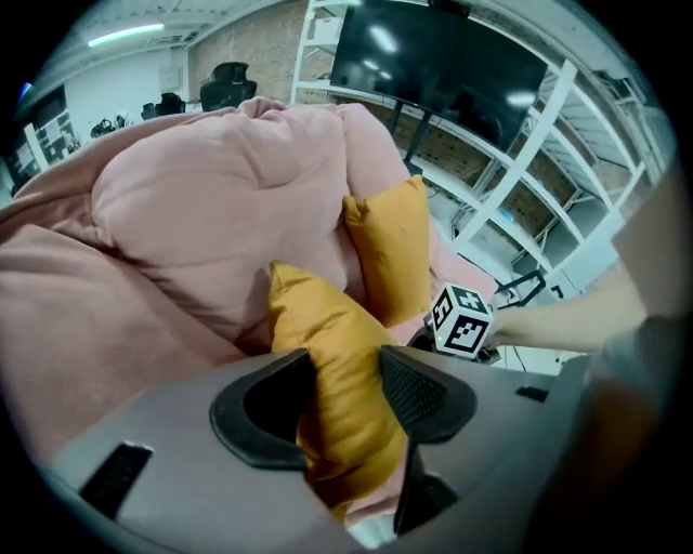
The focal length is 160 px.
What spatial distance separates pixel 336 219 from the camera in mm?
292

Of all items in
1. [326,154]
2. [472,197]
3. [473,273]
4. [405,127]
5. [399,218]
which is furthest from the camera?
[405,127]

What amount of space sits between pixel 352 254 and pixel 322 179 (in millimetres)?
172

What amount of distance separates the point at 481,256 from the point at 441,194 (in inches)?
32.19

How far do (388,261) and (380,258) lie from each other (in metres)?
0.016

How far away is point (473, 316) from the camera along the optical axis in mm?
168

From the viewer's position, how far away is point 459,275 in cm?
41.9

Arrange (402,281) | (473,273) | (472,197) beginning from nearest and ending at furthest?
1. (402,281)
2. (473,273)
3. (472,197)

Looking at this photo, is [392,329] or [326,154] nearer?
[326,154]

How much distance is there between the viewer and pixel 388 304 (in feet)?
1.183

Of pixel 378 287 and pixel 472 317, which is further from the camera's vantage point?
pixel 378 287

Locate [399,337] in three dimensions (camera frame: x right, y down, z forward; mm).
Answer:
(158, 184, 430)

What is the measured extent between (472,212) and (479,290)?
1.622 m

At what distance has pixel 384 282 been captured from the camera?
1.076 ft

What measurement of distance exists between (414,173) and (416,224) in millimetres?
898

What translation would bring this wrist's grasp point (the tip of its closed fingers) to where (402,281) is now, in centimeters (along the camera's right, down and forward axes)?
(11.3, -3.4, 21.3)

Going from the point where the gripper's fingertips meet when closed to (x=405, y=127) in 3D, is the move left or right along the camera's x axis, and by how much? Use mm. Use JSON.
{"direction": "right", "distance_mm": 647}

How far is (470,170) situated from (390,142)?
1738 mm

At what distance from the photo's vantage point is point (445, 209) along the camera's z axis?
1626mm

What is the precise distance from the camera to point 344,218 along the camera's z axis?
0.301 metres

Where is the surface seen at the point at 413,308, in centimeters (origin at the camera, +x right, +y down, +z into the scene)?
(17.2, 9.0, 37.7)

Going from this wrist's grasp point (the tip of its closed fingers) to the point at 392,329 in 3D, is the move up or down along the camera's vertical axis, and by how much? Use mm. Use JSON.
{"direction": "down", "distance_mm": 109}

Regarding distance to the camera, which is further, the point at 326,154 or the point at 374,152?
the point at 374,152

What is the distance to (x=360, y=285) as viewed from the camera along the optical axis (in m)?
0.386

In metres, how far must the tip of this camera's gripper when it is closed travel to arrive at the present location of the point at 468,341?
0.177

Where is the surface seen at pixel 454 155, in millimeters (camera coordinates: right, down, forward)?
(1144, -1209, 1269)

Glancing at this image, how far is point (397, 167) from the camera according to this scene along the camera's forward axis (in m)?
0.327
